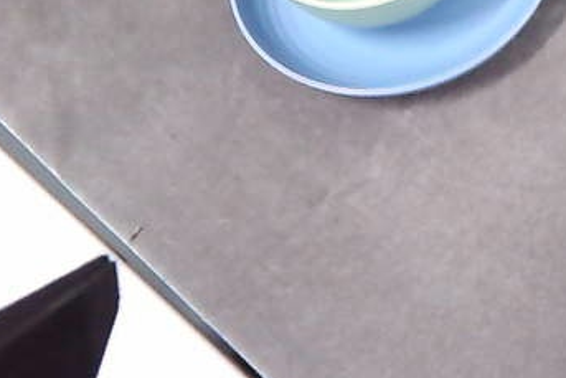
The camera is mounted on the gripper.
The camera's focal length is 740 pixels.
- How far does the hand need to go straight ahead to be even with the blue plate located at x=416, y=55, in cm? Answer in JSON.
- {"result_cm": 29.7}
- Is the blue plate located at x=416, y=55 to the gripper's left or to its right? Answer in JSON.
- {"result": "right"}
